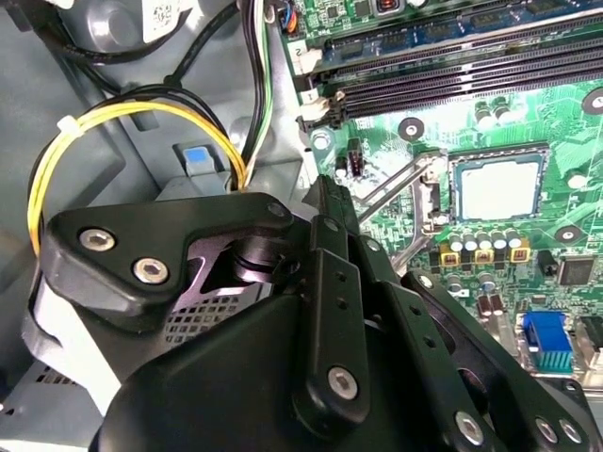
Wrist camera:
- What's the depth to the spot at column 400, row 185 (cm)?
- 19.0 centimetres
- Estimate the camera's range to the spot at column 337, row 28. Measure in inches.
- 6.0 inches
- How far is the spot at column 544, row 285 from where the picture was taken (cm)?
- 22.5 centimetres
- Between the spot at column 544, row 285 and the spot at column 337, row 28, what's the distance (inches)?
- 7.6 inches
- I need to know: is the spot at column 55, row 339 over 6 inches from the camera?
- no
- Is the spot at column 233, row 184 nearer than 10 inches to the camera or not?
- yes
